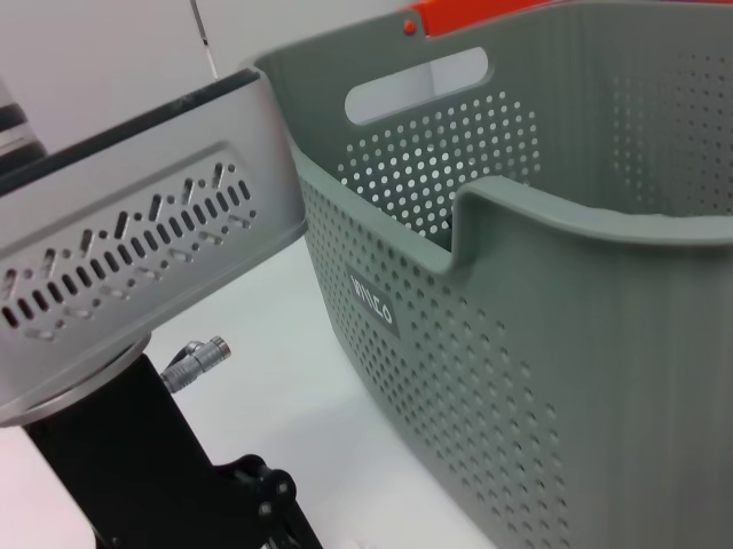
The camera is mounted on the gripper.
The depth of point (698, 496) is 19 cm.
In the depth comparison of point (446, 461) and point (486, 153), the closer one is point (446, 461).
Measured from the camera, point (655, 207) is 49 cm away.
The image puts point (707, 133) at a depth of 43 cm.
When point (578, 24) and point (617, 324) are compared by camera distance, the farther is point (578, 24).
